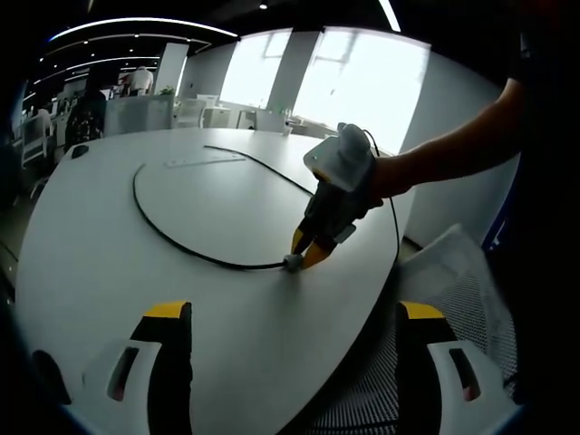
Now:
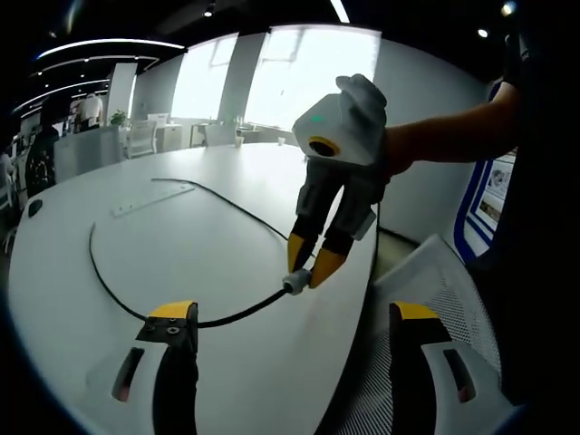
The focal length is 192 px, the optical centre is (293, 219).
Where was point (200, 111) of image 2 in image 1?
[249, 98]
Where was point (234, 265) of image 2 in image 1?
[276, 220]
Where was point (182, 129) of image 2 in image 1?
[230, 113]
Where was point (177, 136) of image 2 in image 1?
[224, 119]
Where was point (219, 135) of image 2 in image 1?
[268, 122]
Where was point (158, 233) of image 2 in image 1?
[207, 185]
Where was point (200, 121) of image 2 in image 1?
[249, 108]
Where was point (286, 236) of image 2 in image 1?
hidden
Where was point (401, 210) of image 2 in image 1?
[432, 226]
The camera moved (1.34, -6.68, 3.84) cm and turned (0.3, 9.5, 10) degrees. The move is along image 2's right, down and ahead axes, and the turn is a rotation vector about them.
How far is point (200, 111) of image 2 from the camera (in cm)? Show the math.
Same point in image 1: (249, 98)
Lens distortion: too large to triangulate
Estimated depth ≈ 335.2 cm
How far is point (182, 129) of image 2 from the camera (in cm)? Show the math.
Same point in image 1: (230, 113)
Lens distortion: too large to triangulate
Estimated depth ≈ 304.5 cm
